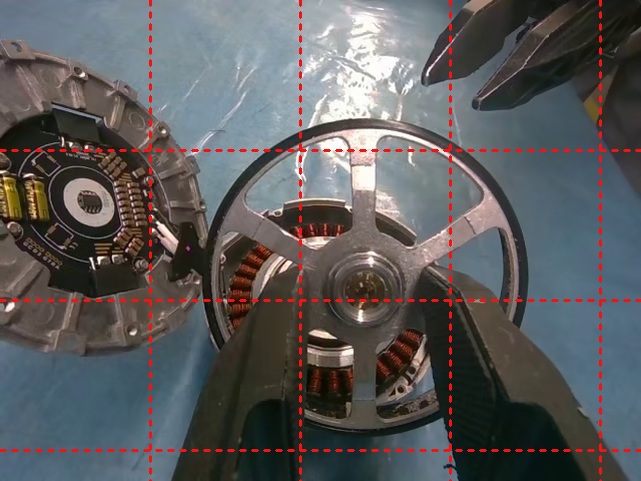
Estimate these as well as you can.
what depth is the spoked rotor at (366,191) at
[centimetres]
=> Approximately 9.4 centimeters
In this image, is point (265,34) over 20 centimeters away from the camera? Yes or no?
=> Yes
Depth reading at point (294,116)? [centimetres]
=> Approximately 27.2 centimeters
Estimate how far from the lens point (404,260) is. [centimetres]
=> Approximately 9.5 centimeters
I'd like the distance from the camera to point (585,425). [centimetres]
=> Approximately 5.4 centimeters
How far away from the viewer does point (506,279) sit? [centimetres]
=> Approximately 9.2 centimeters
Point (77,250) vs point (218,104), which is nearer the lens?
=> Point (77,250)
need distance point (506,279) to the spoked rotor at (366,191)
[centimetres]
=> Approximately 3.9 centimeters
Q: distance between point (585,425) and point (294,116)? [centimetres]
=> Approximately 25.2 centimeters
